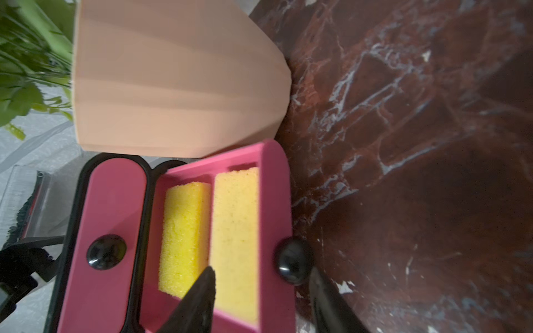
Suppose two grippers wait at opposite side edges of the image. Which one, left or right, has the longer reach to the bright yellow sponge at column 184, row 236?
Right
If the camera pans steadily, which direction, right or left, keeps the bright yellow sponge at column 184, row 236 in view the longest?
Left
